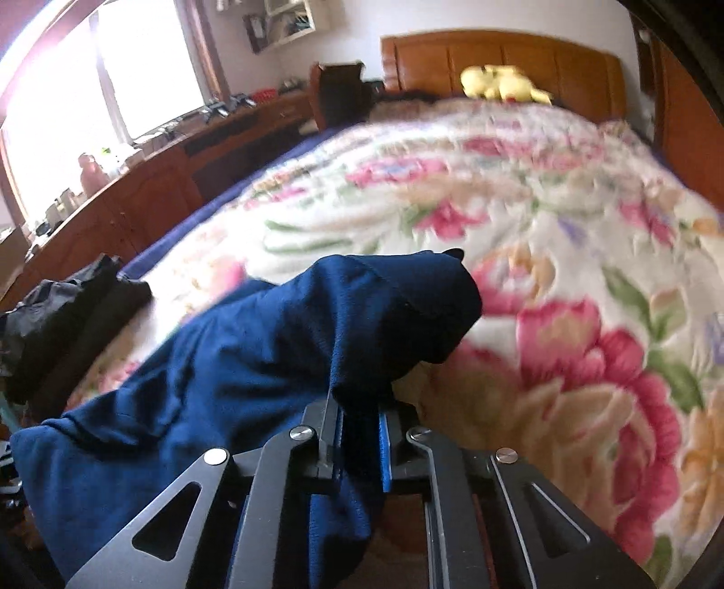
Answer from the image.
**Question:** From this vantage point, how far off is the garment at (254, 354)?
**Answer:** Its depth is about 153 millimeters.

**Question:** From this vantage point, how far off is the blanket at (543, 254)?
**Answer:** Its depth is about 236 millimeters.

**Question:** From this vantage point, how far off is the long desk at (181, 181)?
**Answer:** Its depth is about 945 millimeters.

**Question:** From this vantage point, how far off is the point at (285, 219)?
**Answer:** Its depth is about 419 millimeters.

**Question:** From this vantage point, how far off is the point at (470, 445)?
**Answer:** Its depth is about 148 millimeters.

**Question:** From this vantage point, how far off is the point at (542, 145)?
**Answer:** Its depth is about 489 millimeters.

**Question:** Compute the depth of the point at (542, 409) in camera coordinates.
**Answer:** Approximately 147 millimeters.

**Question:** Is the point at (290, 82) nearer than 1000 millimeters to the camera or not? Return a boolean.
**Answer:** false

